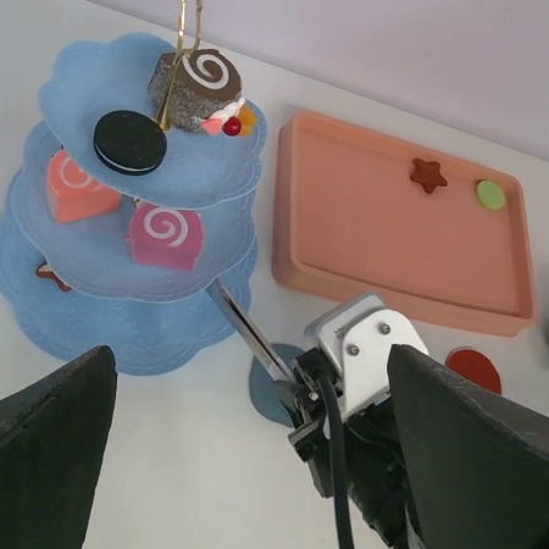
Question: Which side should I shove the salmon roll seen at (73, 195) from, right or left, so it slides out of the frame across the closer side edge?
A) left B) right
Answer: B) right

Question: To turn away from the black cookie, should the wrist camera pan right or left?
A) right B) left
Answer: A) right

Question: A tight bounding box around the chocolate swirl roll seen at (199, 86) must grow to also include the salmon roll seen at (73, 195). Which side edge has to be pushed outward, the left or right one?
A) left B) right
Answer: A) left

Question: If the black cookie slid a bit leftward in the camera's view, would the room between it and the gripper become larger or smaller?
A) smaller B) larger
Answer: B) larger

